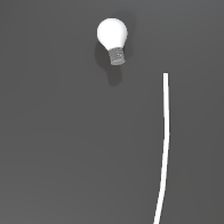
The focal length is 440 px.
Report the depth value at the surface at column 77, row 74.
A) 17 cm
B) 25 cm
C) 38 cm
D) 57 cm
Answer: C
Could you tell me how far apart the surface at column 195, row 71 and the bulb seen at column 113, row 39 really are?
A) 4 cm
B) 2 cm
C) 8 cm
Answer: C
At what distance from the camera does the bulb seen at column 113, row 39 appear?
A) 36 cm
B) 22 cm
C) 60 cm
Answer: A
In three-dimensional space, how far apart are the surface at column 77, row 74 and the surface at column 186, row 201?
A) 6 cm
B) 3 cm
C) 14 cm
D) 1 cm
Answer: C
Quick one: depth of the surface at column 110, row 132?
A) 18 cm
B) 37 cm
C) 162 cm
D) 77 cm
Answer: B
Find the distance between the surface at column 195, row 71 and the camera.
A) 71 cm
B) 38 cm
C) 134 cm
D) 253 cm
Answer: B
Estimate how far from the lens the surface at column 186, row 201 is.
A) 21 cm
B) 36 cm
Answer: B
